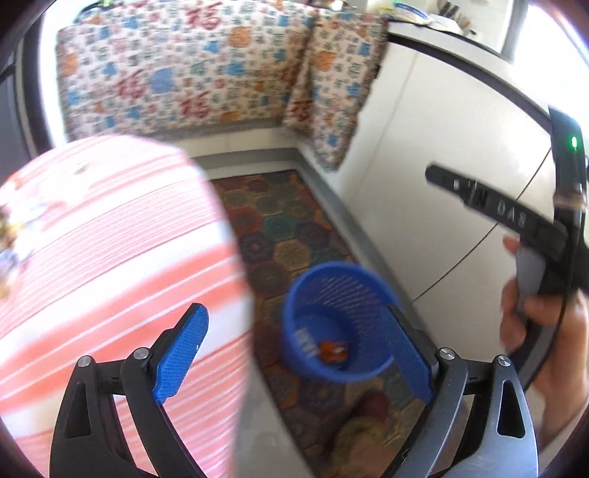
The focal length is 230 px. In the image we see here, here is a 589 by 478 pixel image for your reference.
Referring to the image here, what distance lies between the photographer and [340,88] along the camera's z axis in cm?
57.1

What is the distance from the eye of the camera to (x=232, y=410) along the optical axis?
120 millimetres

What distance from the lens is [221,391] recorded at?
4.99 inches

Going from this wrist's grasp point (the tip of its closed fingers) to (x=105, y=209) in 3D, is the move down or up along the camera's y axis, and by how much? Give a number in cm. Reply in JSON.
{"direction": "up", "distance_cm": 7.1}

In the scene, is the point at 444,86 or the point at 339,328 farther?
the point at 339,328

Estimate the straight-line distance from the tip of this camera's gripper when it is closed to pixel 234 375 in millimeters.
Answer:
73

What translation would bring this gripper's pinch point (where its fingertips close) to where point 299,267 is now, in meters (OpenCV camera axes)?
(0.024, 0.048, 0.607)

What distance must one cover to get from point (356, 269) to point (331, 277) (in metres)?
0.06

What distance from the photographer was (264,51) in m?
0.56

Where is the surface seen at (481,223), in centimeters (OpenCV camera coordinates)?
(40.7, -4.0, 35.8)

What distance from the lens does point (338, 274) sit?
0.48m

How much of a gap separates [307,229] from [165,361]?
2.604ft

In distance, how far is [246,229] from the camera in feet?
2.58

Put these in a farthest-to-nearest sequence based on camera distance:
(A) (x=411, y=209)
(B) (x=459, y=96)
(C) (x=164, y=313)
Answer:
(A) (x=411, y=209), (B) (x=459, y=96), (C) (x=164, y=313)

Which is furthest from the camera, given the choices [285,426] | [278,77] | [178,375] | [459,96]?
[278,77]

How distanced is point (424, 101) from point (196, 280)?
0.58 meters

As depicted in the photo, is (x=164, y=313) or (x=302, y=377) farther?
(x=302, y=377)

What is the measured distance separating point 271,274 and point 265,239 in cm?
13.9

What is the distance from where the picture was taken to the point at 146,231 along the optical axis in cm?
18.4

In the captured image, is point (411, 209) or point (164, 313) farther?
point (411, 209)

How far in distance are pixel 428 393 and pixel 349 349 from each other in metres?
0.55

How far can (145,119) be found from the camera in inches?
22.36

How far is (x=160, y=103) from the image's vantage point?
55.0cm

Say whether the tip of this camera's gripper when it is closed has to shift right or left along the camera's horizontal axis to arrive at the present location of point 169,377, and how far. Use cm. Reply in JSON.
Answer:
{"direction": "left", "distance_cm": 4.6}

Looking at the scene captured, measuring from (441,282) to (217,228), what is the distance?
1.819 feet

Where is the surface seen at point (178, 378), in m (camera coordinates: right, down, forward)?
(-0.046, 0.056, 0.071)

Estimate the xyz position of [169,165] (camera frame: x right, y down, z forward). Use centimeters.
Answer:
(-15.9, -9.9, 24.9)
